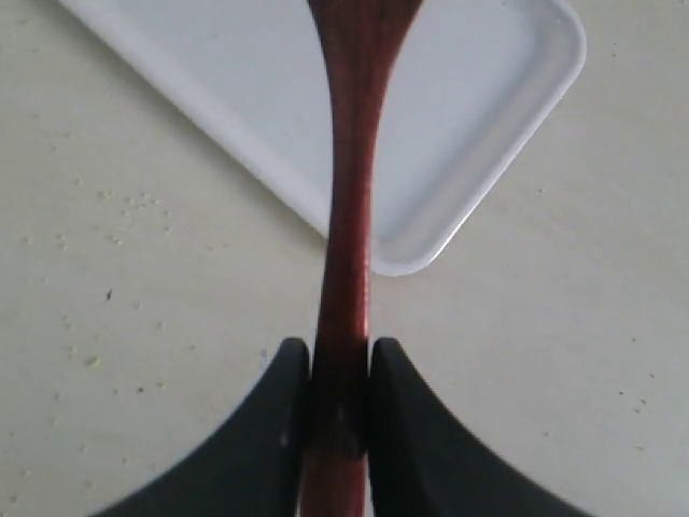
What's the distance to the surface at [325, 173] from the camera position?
Estimated at 27.3 centimeters.
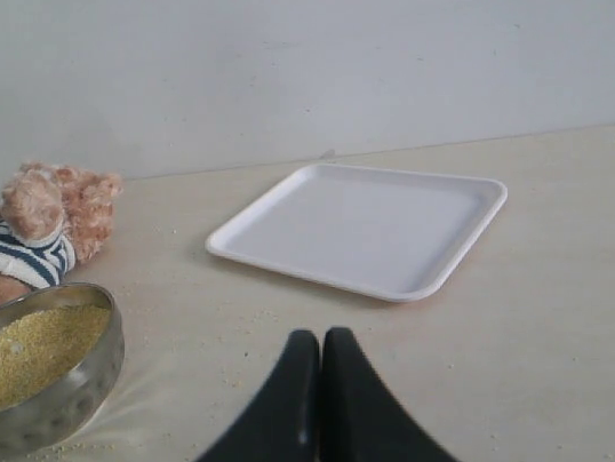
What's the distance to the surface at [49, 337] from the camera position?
Estimated at 44.4 centimeters.
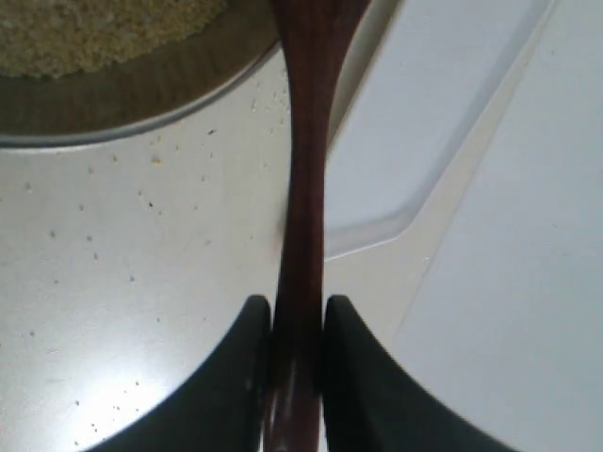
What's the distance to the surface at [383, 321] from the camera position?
Estimated at 65.2 centimeters.
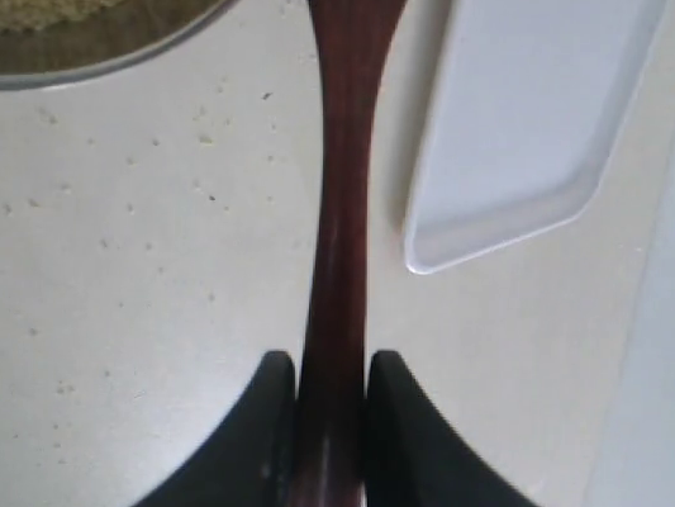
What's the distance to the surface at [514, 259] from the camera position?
Estimated at 42.8 centimeters.
